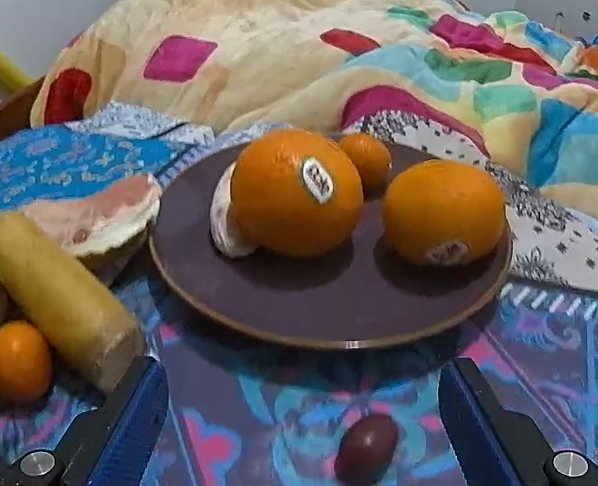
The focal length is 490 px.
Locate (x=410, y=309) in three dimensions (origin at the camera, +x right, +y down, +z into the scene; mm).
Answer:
(50, 30, 216)

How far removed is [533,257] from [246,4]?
2.052ft

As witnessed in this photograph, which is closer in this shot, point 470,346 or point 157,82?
point 470,346

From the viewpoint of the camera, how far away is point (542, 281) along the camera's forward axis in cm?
24.3

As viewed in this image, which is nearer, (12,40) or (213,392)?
(213,392)

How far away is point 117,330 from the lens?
17.6 cm

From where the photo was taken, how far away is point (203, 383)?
19.3 cm

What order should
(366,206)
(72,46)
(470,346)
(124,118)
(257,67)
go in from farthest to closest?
(72,46) → (257,67) → (124,118) → (366,206) → (470,346)

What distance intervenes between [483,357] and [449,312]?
0.030 metres

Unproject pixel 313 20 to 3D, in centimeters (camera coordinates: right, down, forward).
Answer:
(2.2, -35.4, 71.9)

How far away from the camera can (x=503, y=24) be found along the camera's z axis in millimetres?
889

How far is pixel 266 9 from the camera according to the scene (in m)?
0.715

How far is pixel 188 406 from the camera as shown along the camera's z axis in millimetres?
184

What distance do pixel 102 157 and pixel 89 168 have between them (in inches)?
0.60

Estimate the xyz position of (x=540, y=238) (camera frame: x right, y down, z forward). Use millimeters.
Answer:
(142, -3, 261)

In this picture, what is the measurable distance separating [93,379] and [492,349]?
0.174 meters

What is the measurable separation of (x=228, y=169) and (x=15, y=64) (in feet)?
4.483

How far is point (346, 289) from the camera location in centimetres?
23.3

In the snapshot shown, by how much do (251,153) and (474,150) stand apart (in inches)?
9.50

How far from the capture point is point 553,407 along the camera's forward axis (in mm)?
181

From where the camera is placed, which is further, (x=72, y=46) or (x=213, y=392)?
(x=72, y=46)

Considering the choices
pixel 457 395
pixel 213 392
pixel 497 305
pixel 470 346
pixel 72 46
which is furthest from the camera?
pixel 72 46

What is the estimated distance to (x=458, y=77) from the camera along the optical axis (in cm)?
58.7
